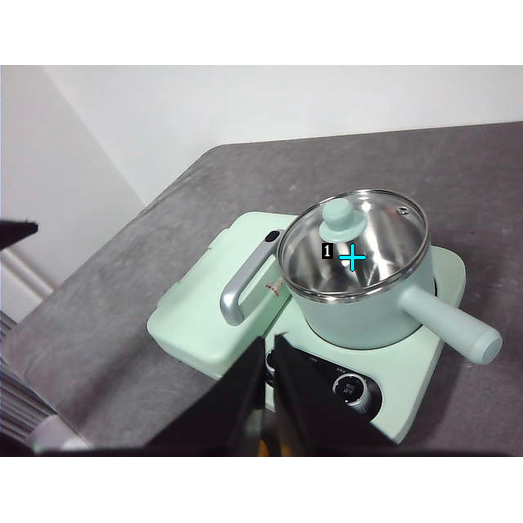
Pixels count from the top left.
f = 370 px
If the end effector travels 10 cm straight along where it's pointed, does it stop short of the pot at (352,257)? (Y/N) Y
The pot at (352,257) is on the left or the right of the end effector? My answer: right.
